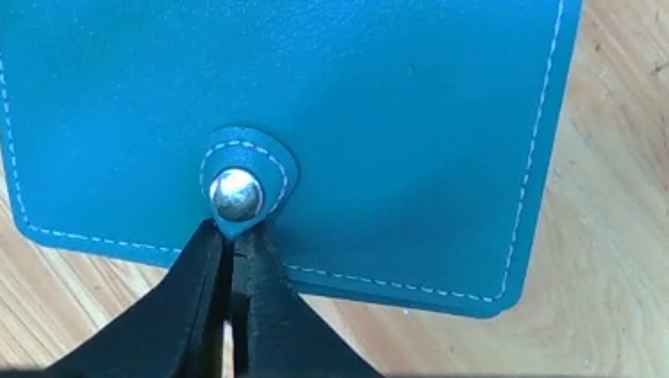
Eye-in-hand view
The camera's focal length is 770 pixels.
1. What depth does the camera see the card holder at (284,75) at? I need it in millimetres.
~130 millimetres
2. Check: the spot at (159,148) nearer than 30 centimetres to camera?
yes
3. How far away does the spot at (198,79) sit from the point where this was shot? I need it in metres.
~0.132 metres
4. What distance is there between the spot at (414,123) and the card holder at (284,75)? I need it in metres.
~0.024 metres
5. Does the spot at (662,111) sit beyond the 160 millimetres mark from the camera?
yes
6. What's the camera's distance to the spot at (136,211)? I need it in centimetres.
~14.6 centimetres
